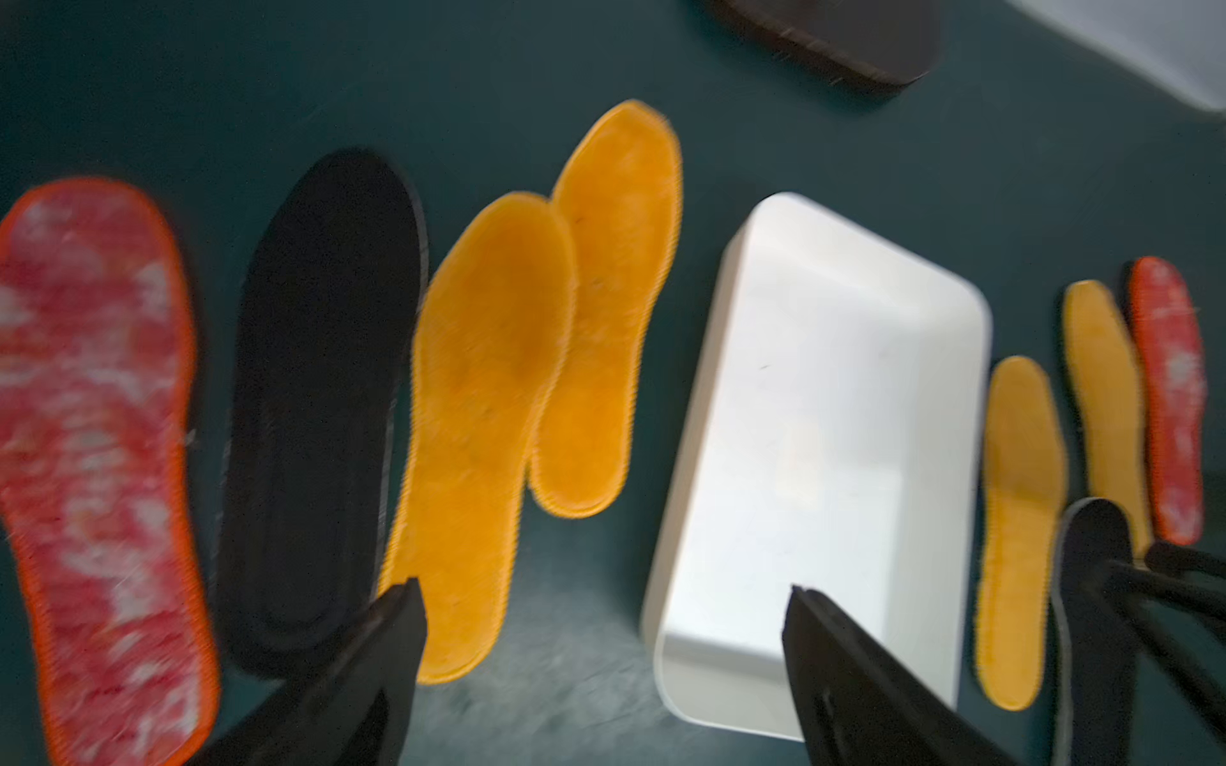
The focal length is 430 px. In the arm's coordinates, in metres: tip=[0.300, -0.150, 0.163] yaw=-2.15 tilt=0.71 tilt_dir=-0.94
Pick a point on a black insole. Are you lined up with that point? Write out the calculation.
Black insole: pixel (334, 285)
Going straight down, the gripper lands at: (530, 522)
Error right in the image ≈ -0.103 m
Error up in the image ≈ 0.114 m
Image right, in the arm's axes = (cos(yaw), sin(yaw)) = (cos(-2.15), sin(-2.15)) = (-0.547, -0.837)
Image up, in the arm's axes = (-sin(yaw), cos(yaw)) = (0.837, -0.547)
Move = error right × image right + error up × image up = -0.103 × (-0.547, -0.837) + 0.114 × (0.837, -0.547) = (0.152, 0.024) m
Goal = tip + move = (0.300, -0.150) + (0.152, 0.024) = (0.452, -0.126) m
Distance to move = √(0.152² + 0.024²) = 0.154 m
Lined up (within 0.02 m)? 0.154 ≥ 0.02, so no
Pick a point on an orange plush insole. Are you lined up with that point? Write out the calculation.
Orange plush insole: pixel (619, 182)
Going straight down, the gripper lands at: (530, 522)
Error right in the image ≈ 0.048 m
Error up in the image ≈ 0.190 m
Image right, in the arm's axes = (cos(yaw), sin(yaw)) = (cos(-2.15), sin(-2.15)) = (-0.547, -0.837)
Image up, in the arm's axes = (-sin(yaw), cos(yaw)) = (0.837, -0.547)
Move = error right × image right + error up × image up = 0.048 × (-0.547, -0.837) + 0.190 × (0.837, -0.547) = (0.133, -0.144) m
Goal = tip + move = (0.300, -0.150) + (0.133, -0.144) = (0.433, -0.294) m
Distance to move = √(0.133² + (-0.144)²) = 0.196 m
Lined up (within 0.02 m)? 0.196 ≥ 0.02, so no
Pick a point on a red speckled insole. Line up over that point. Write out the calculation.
Red speckled insole: pixel (99, 435)
Going straight down, the gripper lands at: (530, 522)
Error right in the image ≈ -0.186 m
Error up in the image ≈ 0.042 m
Image right, in the arm's axes = (cos(yaw), sin(yaw)) = (cos(-2.15), sin(-2.15)) = (-0.547, -0.837)
Image up, in the arm's axes = (-sin(yaw), cos(yaw)) = (0.837, -0.547)
Move = error right × image right + error up × image up = -0.186 × (-0.547, -0.837) + 0.042 × (0.837, -0.547) = (0.137, 0.133) m
Goal = tip + move = (0.300, -0.150) + (0.137, 0.133) = (0.437, -0.017) m
Distance to move = √(0.137² + 0.133²) = 0.191 m
Lined up to begin with (within 0.02 m)? 0.191 ≥ 0.02, so no
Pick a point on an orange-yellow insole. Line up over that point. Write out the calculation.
Orange-yellow insole: pixel (1023, 442)
Going straight down, the gripper lands at: (530, 522)
Error right in the image ≈ 0.381 m
Error up in the image ≈ 0.041 m
Image right, in the arm's axes = (cos(yaw), sin(yaw)) = (cos(-2.15), sin(-2.15)) = (-0.547, -0.837)
Image up, in the arm's axes = (-sin(yaw), cos(yaw)) = (0.837, -0.547)
Move = error right × image right + error up × image up = 0.381 × (-0.547, -0.837) + 0.041 × (0.837, -0.547) = (-0.174, -0.341) m
Goal = tip + move = (0.300, -0.150) + (-0.174, -0.341) = (0.126, -0.491) m
Distance to move = √((-0.174)² + (-0.341)²) = 0.383 m
Lined up to begin with (within 0.02 m)? 0.383 ≥ 0.02, so no
